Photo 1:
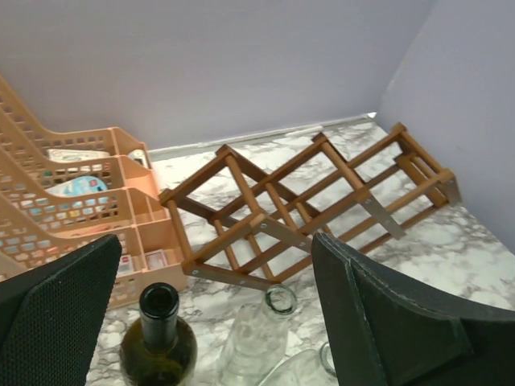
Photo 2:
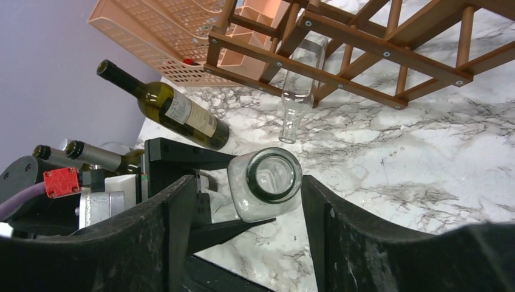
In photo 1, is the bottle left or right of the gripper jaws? left
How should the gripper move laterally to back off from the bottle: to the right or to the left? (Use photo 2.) right
